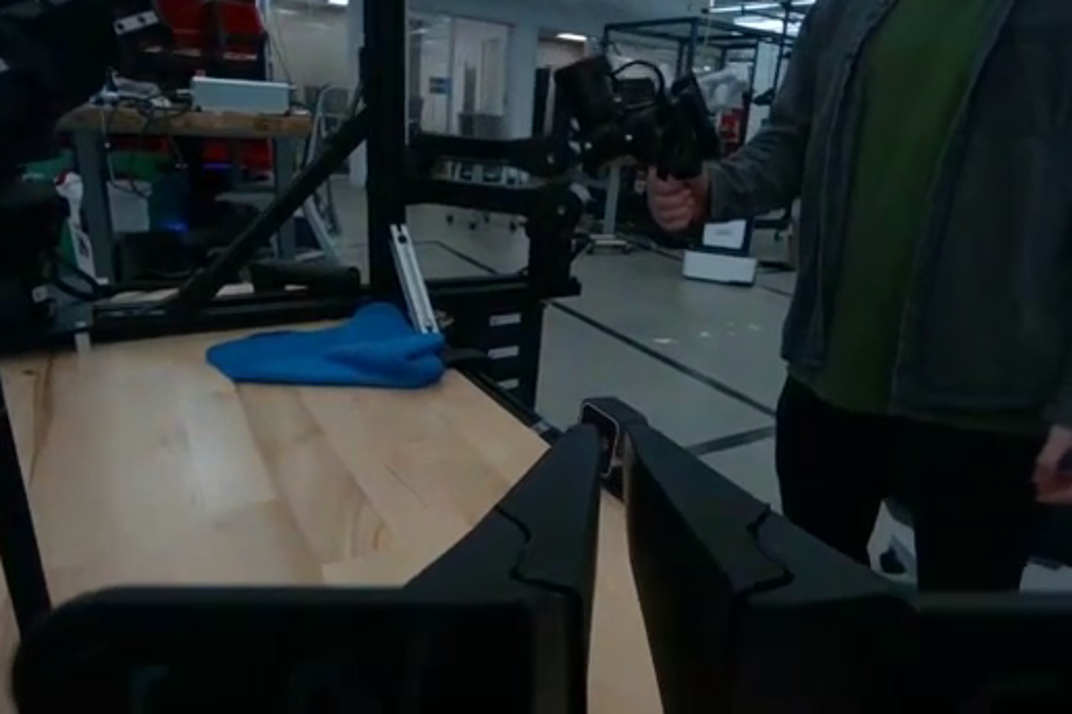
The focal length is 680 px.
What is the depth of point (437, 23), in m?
4.759
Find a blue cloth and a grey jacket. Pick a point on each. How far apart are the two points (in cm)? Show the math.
Blue cloth: pixel (372, 351), depth ≈ 63.0 cm
Grey jacket: pixel (1064, 266), depth ≈ 59.4 cm
Offset in the image plane ≈ 63.0 cm
Depth offset = 63.0 − 59.4 = 3.6 cm
Total distance = √(offset in the image plane² + depth offset²) = √(63.0² + 3.6²) = 63.1 cm
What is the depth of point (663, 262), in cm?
536.2
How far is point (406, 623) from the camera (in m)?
0.035
